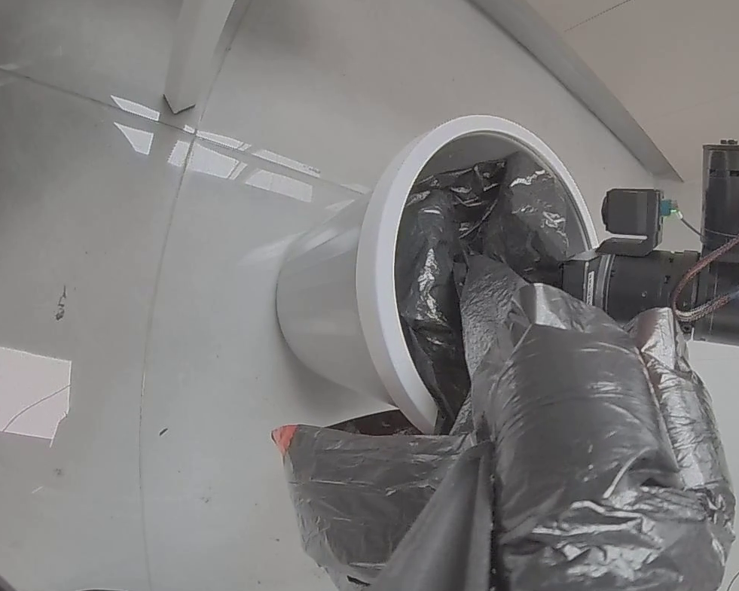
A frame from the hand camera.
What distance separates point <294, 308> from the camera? 0.354 meters
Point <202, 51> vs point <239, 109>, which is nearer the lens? Point <202, 51>
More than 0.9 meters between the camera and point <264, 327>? No
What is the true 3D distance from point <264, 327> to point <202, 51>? 0.254 meters
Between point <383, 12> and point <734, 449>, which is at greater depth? Point <734, 449>
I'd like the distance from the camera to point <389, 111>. 0.496 meters
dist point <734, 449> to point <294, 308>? 1.171 meters
